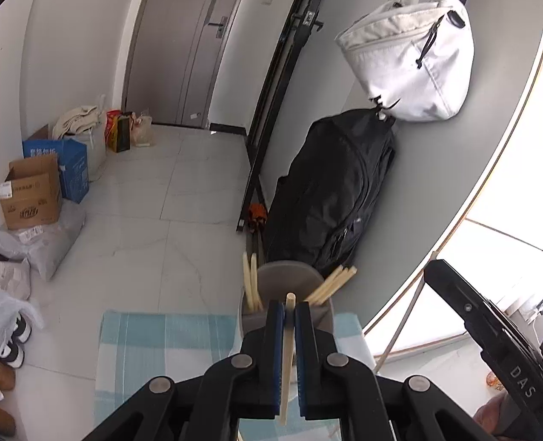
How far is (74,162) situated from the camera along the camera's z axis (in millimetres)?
958

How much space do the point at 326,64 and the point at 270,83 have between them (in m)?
1.131

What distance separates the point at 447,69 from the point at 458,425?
451 millimetres

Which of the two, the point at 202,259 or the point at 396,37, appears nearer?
the point at 396,37

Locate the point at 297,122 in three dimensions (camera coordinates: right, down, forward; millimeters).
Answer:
(113, -445, 1124)

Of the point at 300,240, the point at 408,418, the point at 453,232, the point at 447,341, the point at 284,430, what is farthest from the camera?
the point at 447,341

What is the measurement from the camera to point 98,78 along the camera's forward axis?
1.447 metres

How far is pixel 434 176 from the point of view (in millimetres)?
402

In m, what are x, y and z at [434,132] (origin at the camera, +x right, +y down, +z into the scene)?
(0.299, -0.174, 0.402)

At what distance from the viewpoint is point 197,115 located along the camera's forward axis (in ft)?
7.400

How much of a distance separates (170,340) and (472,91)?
63.9cm

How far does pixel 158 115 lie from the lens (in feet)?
7.133

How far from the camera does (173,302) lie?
0.852 metres

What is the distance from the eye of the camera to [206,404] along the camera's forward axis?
56mm

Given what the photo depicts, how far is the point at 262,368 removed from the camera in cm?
7.2

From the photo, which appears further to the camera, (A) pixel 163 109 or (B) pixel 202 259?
(A) pixel 163 109

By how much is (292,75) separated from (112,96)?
1.683 meters

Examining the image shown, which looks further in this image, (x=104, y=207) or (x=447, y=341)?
(x=104, y=207)

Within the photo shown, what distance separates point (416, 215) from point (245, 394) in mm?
472

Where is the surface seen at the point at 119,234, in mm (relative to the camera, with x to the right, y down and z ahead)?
(-672, 49, 1023)

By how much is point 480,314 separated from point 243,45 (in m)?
2.424

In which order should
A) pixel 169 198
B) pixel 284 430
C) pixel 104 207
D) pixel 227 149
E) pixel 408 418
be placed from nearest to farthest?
pixel 408 418 → pixel 284 430 → pixel 104 207 → pixel 169 198 → pixel 227 149
